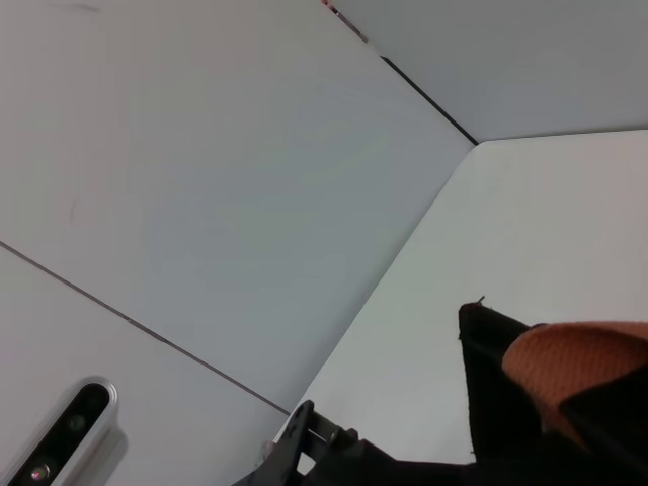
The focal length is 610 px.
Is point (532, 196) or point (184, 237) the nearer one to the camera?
point (532, 196)

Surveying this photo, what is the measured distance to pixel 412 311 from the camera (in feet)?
2.075

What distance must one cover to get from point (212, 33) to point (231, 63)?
3.3 centimetres

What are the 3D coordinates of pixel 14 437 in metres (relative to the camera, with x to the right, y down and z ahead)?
(-0.320, 0.196, 0.626)

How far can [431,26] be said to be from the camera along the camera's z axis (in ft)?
1.931

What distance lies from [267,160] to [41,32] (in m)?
0.246

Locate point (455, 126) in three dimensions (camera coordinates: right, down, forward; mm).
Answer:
(150, -143, 743)

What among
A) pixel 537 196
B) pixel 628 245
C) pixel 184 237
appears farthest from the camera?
pixel 184 237

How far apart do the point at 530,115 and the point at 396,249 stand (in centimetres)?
21.9

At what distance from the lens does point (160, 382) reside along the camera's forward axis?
2.202 ft

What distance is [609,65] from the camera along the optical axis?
1.602ft

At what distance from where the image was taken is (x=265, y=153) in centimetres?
66.9

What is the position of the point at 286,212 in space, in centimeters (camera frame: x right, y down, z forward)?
(-5.0, -3.7, 68.9)

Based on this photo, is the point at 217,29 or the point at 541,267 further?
the point at 217,29

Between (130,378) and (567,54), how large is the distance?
1.731ft

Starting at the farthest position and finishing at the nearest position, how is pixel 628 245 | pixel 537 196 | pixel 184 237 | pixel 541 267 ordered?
1. pixel 184 237
2. pixel 537 196
3. pixel 541 267
4. pixel 628 245

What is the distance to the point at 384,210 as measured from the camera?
73.1 centimetres

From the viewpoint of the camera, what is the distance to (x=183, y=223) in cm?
65.2

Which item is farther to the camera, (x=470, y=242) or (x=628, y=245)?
(x=470, y=242)

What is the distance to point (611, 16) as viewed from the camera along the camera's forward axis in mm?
441

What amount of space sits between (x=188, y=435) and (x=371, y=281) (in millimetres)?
272

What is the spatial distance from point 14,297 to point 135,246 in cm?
12.2

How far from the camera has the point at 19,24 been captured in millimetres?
568
